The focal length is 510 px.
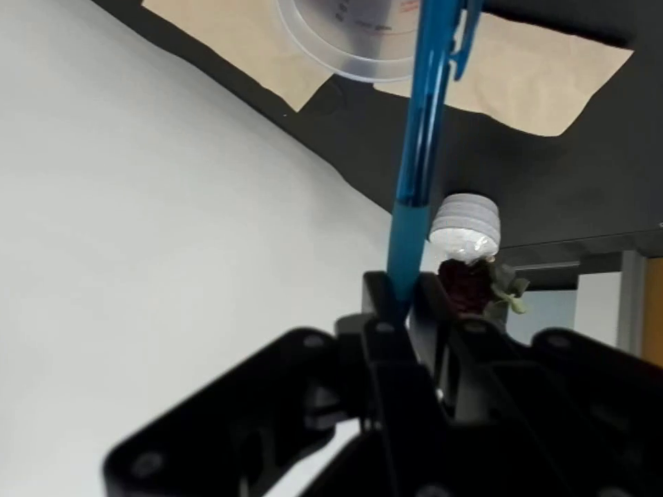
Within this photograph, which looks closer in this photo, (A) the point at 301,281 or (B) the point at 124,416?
(B) the point at 124,416

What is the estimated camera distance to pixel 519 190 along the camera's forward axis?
56.2cm

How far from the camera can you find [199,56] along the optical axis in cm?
48.6

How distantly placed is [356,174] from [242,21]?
242 millimetres

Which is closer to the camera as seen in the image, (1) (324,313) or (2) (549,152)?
(2) (549,152)

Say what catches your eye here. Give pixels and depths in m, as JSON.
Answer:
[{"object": "slim blue pen", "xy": [419, 152], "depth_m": 0.145}]

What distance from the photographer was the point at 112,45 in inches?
20.08

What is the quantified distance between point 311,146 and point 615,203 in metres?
0.327

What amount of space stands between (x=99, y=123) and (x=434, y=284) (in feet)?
1.534

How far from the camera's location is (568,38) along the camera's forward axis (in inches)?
14.40

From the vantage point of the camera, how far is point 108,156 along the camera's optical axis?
0.518m

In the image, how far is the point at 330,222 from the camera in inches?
28.26

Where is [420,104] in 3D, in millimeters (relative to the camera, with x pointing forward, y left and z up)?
(139, -24, 39)

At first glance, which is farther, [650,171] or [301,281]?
[301,281]

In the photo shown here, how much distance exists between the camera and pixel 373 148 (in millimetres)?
556

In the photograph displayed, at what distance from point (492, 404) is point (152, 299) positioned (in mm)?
501

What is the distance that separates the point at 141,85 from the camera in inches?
21.14

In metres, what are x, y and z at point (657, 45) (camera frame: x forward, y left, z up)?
(0.357, -0.221, 0.138)
